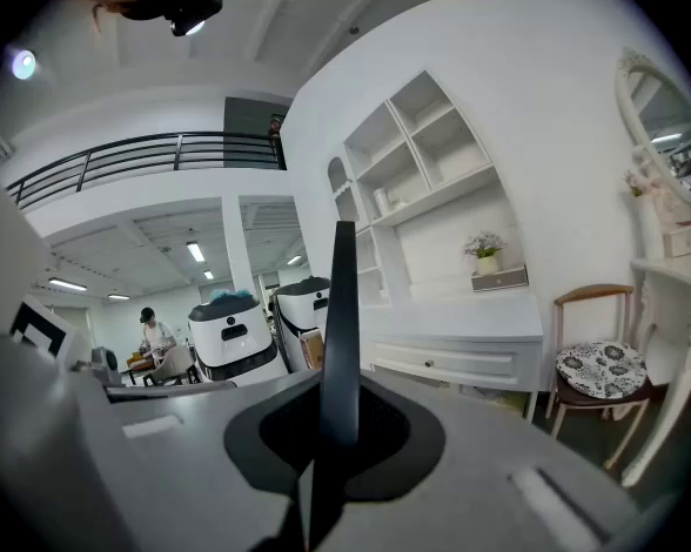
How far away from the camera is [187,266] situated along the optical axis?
155.39 inches

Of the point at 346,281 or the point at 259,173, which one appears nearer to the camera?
the point at 346,281

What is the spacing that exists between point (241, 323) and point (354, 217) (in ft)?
3.26

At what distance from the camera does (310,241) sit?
221.2 cm

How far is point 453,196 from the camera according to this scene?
804mm

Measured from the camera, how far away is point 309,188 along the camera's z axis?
201.3 centimetres

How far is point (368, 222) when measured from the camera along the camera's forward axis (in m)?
1.03

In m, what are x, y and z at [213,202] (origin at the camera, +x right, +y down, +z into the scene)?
(-1.645, -0.932, 1.832)

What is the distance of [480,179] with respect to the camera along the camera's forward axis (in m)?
0.62

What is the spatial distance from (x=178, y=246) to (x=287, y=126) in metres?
3.13

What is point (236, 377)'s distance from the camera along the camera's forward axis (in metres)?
0.89

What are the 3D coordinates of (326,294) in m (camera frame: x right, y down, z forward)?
(-0.169, 0.158, 1.530)

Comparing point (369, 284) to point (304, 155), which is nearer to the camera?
point (369, 284)

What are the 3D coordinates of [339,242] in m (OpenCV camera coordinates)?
(-0.005, -0.025, 0.128)

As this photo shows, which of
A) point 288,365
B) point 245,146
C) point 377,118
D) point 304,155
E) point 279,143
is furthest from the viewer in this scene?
point 279,143

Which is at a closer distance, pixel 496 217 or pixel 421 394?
pixel 421 394

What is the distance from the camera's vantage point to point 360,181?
41.77 inches

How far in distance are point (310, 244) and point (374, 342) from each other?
1.78m

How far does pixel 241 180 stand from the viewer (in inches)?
78.02

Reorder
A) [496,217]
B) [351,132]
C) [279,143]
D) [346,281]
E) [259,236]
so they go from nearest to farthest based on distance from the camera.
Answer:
[346,281], [496,217], [351,132], [279,143], [259,236]

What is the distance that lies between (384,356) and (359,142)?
4.332 feet

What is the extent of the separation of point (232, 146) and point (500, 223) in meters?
3.41

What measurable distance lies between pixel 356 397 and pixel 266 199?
267.1cm
